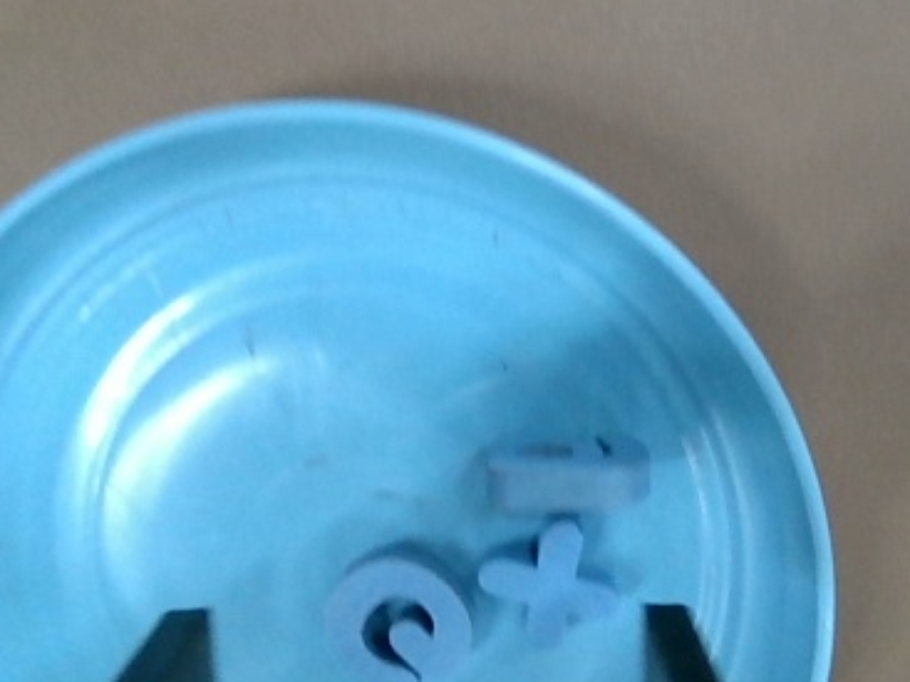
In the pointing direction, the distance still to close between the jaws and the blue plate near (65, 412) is 0.047 m.
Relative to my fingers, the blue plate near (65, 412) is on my left.
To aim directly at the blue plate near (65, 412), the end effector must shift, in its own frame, up.
